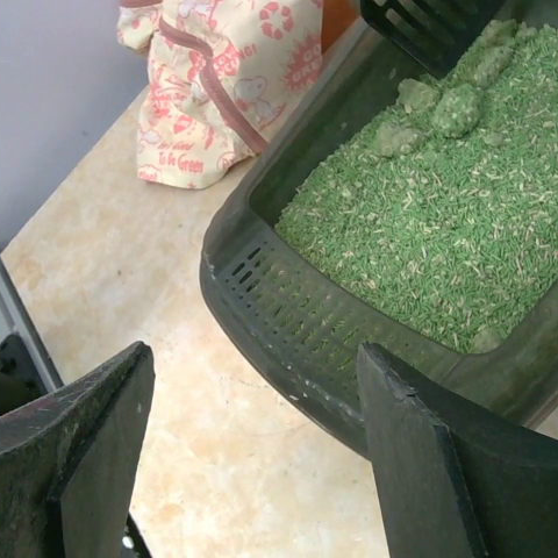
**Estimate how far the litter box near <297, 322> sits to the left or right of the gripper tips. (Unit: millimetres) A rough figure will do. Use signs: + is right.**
+20

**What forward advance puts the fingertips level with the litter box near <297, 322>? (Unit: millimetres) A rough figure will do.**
101

